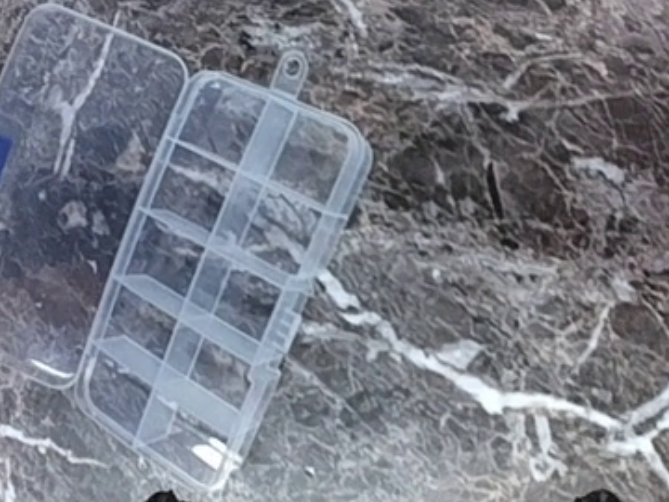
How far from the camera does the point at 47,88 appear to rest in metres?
0.248

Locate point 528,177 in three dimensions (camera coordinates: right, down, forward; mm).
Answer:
(56, -21, 179)

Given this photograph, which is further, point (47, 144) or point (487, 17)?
point (47, 144)

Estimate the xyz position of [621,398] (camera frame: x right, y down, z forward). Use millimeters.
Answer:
(82, 44, 167)

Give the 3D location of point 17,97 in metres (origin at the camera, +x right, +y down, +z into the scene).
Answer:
(-0.142, -0.065, 0.254)

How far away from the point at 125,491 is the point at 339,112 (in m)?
0.163

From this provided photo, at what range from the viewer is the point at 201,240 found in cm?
21.6

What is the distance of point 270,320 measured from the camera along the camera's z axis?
0.668 feet

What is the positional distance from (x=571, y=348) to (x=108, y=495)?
0.181m

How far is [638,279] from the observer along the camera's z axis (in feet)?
0.548

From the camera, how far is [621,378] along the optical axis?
16.8 cm

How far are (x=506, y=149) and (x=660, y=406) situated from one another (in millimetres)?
89

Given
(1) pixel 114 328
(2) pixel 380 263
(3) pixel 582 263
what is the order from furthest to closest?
(1) pixel 114 328 → (2) pixel 380 263 → (3) pixel 582 263

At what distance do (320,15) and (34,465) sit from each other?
217 mm

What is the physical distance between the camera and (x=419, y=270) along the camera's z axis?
190 millimetres

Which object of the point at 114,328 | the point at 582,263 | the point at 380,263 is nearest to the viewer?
the point at 582,263

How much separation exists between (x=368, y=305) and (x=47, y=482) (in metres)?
0.164

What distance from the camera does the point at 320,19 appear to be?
0.667ft

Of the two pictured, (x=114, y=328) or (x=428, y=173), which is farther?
(x=114, y=328)

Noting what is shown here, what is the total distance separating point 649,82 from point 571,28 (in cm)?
2.9

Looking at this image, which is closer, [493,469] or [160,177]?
[493,469]

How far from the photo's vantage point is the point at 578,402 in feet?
0.564

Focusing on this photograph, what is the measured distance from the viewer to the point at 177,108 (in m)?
0.206
